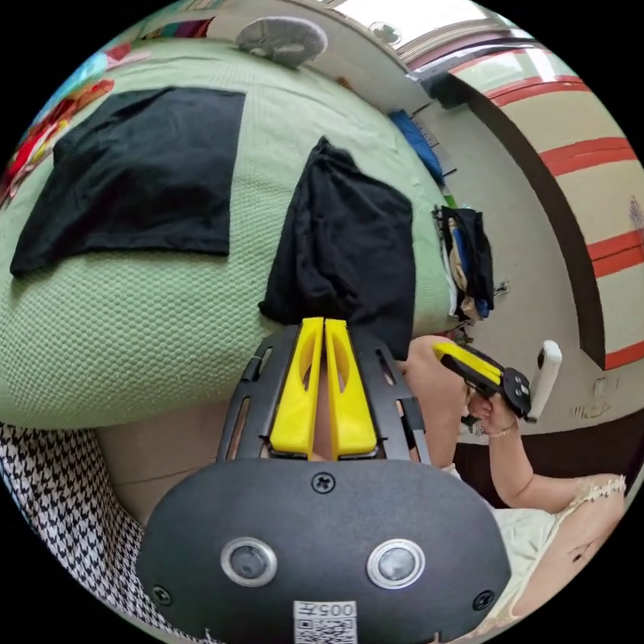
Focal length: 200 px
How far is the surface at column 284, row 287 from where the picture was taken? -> I'd estimate 25.2 centimeters.
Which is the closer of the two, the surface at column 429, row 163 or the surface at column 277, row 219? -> The surface at column 277, row 219 is closer to the camera.
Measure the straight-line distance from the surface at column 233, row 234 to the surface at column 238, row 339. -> Approximately 13.3 centimeters.
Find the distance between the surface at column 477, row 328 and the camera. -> The camera is 119.5 centimeters from the surface at column 477, row 328.
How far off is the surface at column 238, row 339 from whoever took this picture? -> I'd say 22.2 centimeters.
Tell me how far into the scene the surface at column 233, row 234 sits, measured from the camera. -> Its depth is about 22.8 centimeters.
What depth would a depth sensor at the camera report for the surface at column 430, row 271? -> About 52.8 centimeters.
